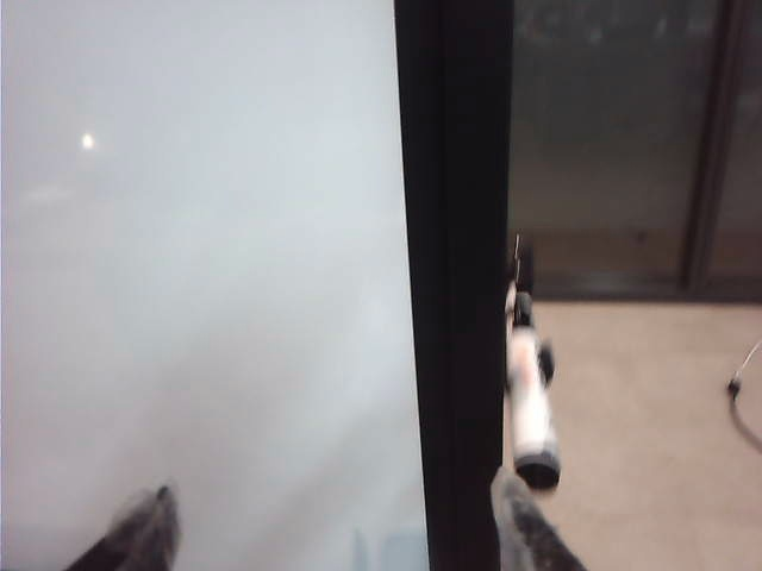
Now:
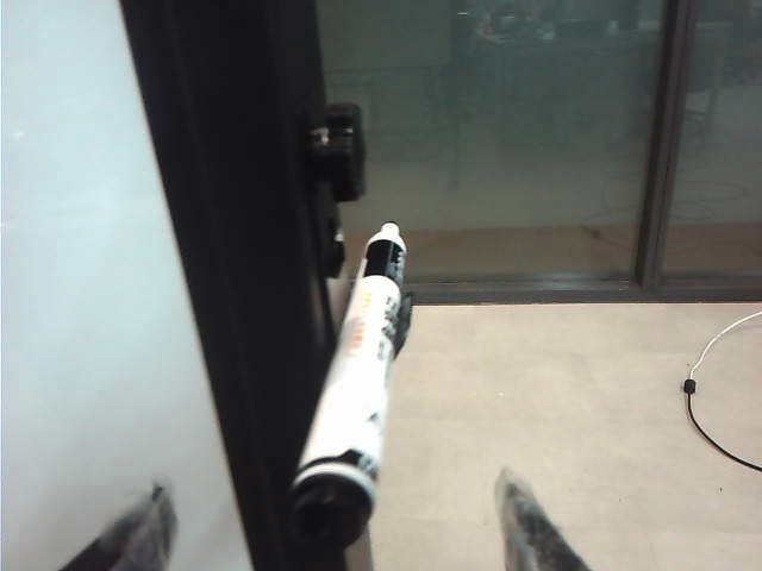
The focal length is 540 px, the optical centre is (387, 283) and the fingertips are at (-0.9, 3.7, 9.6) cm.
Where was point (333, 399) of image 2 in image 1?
[527, 416]
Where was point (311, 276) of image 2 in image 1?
[503, 346]
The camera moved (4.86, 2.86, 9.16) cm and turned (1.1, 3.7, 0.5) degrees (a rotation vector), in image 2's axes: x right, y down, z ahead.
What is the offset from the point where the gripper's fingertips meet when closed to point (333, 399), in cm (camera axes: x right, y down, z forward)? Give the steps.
In image 1: (527, 416)
Lens distortion: small
Without the rotation = (527, 416) rotated by (-1.1, -3.7, -0.5) degrees = (492, 424)
Shift in x = 492 − 333 = 159 px
Pixels from centre = 492 − 387 = 105 px
Depth = (focal length × move right − pixels from centre × move ahead) ÷ shift = (540 × 4.86 − 105 × 9.16) ÷ 159 = (2624.4 − 961.8) ÷ 159 = 1662.6 ÷ 159 = 10.5 cm
Right of the camera = (x − centre x) × depth ÷ focal length = (333 − 387) × 10.5 ÷ 540 = -1.1 cm
Down from the camera = (y − centre y) × depth ÷ focal length = (399 − 283) × 10.5 ÷ 540 = 2.3 cm
From the fingertips = (right, down, depth) − fingertips = (-1.1, 2.3, 10.5) − (-0.9, 3.7, 9.6) = (-0.2, -1.4, 0.9) cm
If I closed now, would that point be between the fingertips? maybe
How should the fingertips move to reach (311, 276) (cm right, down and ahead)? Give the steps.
In image 1: (503, 346)
Lens distortion: small
Without the rotation = (503, 346) rotated by (-1.1, -3.7, -0.5) degrees = (468, 355)
Shift in x = 468 − 311 = 157 px
Pixels from centre = 468 − 387 = 81 px
Depth = (focal length × move right − pixels from centre × move ahead) ÷ shift = (540 × 4.86 − 81 × 9.16) ÷ 157 = (2624.4 − 741.96) ÷ 157 = 1882.44 ÷ 157 = 12.0 cm
Right of the camera = (x − centre x) × depth ÷ focal length = (311 − 387) × 12.0 ÷ 540 = -1.7 cm
Down from the camera = (y − centre y) × depth ÷ focal length = (276 − 283) × 12.0 ÷ 540 = -0.2 cm
From the fingertips = (right, down, depth) − fingertips = (-1.7, -0.2, 12.0) − (-0.9, 3.7, 9.6) = (-0.8, -3.9, 2.4) cm
If I closed now, would that point be between the fingertips? no
